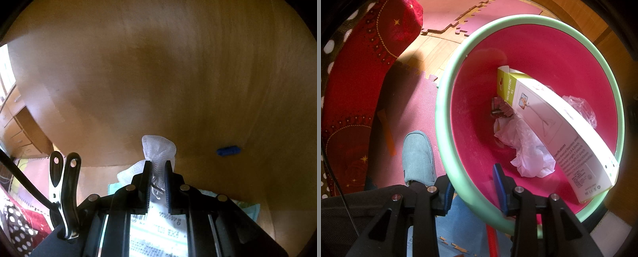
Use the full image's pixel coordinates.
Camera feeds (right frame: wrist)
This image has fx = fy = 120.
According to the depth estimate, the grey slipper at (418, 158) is 25.3 centimeters from the camera.
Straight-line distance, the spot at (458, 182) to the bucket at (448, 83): 8.0 centimeters.
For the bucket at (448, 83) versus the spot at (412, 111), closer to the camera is the bucket at (448, 83).
